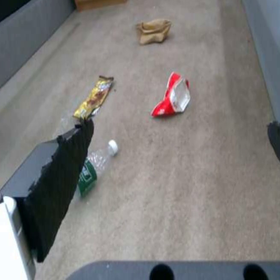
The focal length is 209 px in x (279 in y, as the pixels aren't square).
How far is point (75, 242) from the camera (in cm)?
49.6
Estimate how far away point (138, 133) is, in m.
0.686
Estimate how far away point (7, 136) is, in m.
0.806
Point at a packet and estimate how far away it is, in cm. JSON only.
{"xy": [173, 96], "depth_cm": 66.6}
